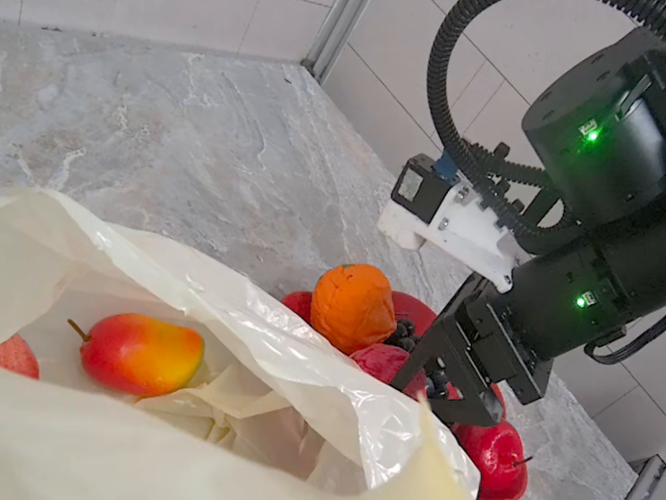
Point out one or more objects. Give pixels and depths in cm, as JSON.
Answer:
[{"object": "peach", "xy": [139, 354], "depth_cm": 38.0}]

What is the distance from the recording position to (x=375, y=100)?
3.253 ft

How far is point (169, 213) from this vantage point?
1.799 ft

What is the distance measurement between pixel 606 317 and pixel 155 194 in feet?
1.290

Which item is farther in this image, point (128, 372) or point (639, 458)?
point (639, 458)

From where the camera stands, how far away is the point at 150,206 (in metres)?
0.540

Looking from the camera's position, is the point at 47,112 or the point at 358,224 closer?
the point at 47,112

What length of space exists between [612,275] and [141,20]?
0.630 meters

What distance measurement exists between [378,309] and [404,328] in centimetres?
4.7

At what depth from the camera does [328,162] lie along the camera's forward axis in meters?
0.779

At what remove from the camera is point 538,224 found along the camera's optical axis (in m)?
0.352

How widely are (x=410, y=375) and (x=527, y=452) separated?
0.957ft

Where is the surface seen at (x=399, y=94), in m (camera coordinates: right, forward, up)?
(0.098, 0.966, 0.212)

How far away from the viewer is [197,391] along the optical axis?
1.279ft

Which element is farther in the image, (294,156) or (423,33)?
(423,33)

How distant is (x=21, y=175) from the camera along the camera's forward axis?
0.484m

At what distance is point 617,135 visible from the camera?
0.958 ft

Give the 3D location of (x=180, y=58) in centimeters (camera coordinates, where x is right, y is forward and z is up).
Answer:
(-18.2, 74.6, 20.3)
